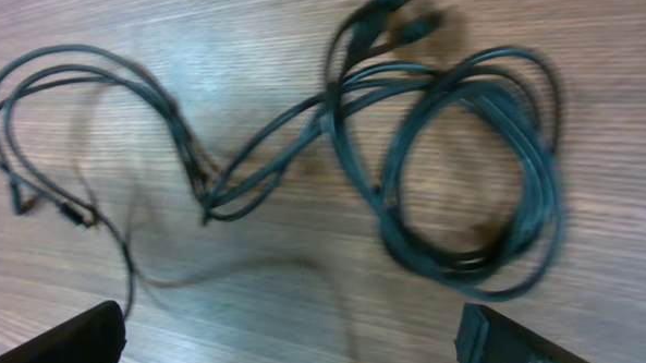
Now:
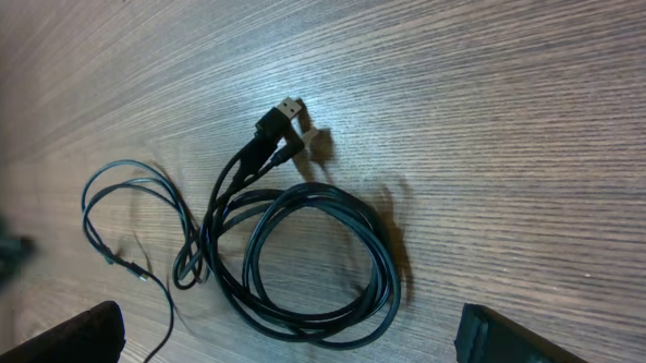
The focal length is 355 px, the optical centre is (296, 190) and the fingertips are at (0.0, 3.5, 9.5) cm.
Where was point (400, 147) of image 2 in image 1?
[577, 41]
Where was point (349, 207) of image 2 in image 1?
[513, 107]
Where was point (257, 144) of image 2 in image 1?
[382, 5]
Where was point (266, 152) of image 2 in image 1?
[381, 25]
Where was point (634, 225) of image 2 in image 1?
out of view
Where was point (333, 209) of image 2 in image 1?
[493, 107]
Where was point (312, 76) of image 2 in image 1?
out of view
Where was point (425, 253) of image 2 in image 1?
[597, 178]
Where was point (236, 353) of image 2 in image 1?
[246, 331]
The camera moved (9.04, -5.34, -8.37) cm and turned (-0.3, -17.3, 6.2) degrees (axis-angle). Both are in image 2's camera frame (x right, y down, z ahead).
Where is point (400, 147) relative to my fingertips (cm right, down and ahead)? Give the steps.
Match in image 1: (577, 41)
Lens distortion: small
Without the rotation = (577, 41) rotated by (0.3, 17.3, -6.2) degrees = (787, -66)
Shift in x = 787 - 400 = 387 px
Pixels from centre = 787 - 296 = 491 px
Depth = (focal length · move right - pixels from centre · move ahead) / shift = (355 · 9.04 - 491 · (-8.37)) / 387 = (3209.2 - (-4109.67)) / 387 = 7318.87 / 387 = 18.9 cm
Right of the camera = (x - centre x) · depth / focal length = (400 - 296) · 18.9 / 355 = 5.5 cm
Down from the camera = (y - centre y) · depth / focal length = (147 - 190) · 18.9 / 355 = -2.3 cm
Offset = (right, down, depth) - fingertips = (5.5, -2.3, 18.9) - (0.0, 3.5, 9.5) = (5.5, -5.8, 9.4) cm
Between the fingers? no
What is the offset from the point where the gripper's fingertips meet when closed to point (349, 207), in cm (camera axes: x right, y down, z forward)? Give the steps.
Match in image 1: (513, 107)
Lens distortion: small
Without the rotation = (513, 107) rotated by (0.3, 17.3, -6.2) degrees = (686, 44)
Shift in x = 686 - 349 = 337 px
Pixels from centre = 686 - 296 = 390 px
Depth = (focal length · move right - pixels from centre · move ahead) / shift = (355 · 9.04 - 390 · (-8.37)) / 337 = (3209.2 - (-3264.3)) / 337 = 6473.5 / 337 = 19.2 cm
Right of the camera = (x - centre x) · depth / focal length = (349 - 296) · 19.2 / 355 = 2.9 cm
Down from the camera = (y - centre y) · depth / focal length = (207 - 190) · 19.2 / 355 = 0.9 cm
Offset = (right, down, depth) - fingertips = (2.9, 0.9, 19.2) - (0.0, 3.5, 9.5) = (2.9, -2.6, 9.7) cm
Between the fingers? no
